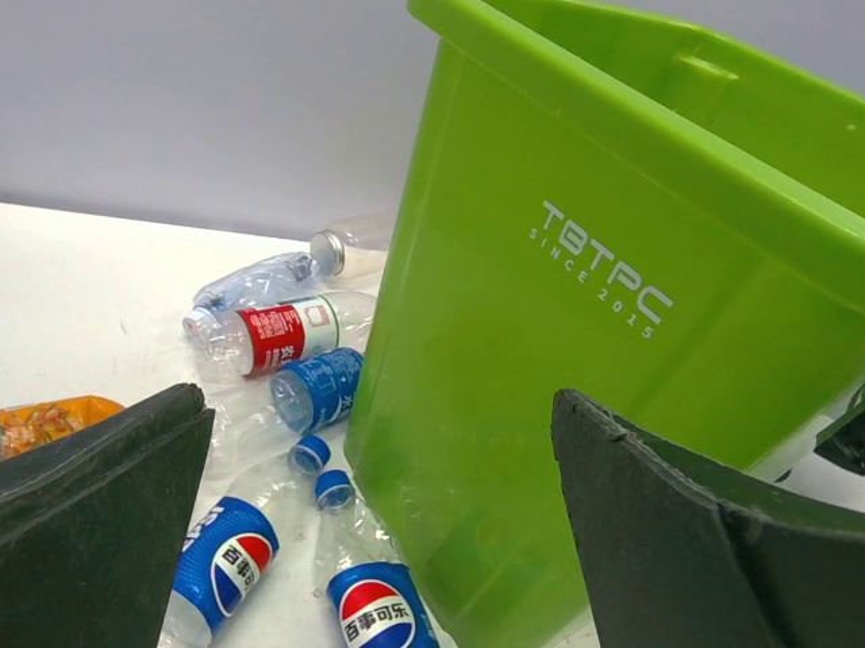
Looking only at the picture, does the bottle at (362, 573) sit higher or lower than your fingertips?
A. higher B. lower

B

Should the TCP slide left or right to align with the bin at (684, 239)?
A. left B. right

B

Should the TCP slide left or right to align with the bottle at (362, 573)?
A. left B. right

A

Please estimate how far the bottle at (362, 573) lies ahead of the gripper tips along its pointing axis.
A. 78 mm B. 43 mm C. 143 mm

B

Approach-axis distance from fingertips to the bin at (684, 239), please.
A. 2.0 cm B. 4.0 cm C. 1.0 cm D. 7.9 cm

D

